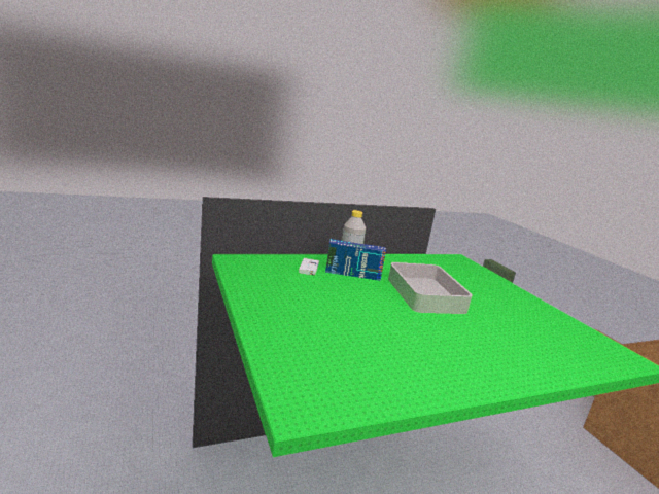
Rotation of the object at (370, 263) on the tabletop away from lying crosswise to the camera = 4°
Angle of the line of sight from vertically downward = 72°
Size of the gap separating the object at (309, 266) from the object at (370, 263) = 2.4 cm
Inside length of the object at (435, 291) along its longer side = 19.7 cm
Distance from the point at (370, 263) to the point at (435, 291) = 18.8 cm
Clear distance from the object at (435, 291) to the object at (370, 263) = 2.2 cm
